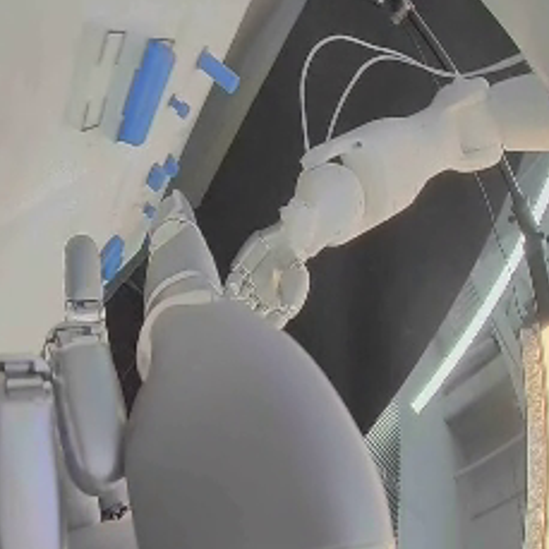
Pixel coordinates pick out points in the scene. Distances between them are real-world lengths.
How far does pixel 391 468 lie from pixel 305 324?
1.14 metres

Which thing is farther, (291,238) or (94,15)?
(291,238)

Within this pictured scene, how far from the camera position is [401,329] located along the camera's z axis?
1.26m

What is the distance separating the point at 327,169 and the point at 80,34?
0.34 m

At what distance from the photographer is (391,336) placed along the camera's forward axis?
4.175ft

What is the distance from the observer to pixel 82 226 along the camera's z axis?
10.48 inches

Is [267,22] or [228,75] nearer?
[228,75]

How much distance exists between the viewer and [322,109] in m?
0.80

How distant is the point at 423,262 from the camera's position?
1.17m

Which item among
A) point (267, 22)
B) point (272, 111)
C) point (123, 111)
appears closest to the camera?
point (123, 111)

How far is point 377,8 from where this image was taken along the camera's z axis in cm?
69.2

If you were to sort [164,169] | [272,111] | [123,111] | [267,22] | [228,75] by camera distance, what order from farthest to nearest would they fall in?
[272,111] > [267,22] > [164,169] > [228,75] > [123,111]

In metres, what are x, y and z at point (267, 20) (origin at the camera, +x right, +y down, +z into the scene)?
(0.012, -0.322, 0.478)

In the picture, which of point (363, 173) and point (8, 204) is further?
point (363, 173)

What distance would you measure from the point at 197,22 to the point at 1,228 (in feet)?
0.72

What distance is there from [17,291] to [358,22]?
81.7 centimetres

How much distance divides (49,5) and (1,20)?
1.06 inches

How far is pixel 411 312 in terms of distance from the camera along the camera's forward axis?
123.7 centimetres

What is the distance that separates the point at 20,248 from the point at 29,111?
0.10 meters

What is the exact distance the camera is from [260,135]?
84.9 cm

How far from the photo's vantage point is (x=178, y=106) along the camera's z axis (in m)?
0.29

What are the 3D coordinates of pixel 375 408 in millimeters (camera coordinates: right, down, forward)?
(459, 444, 1385)

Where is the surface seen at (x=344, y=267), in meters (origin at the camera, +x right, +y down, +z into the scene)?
(0.248, -0.022, 1.183)
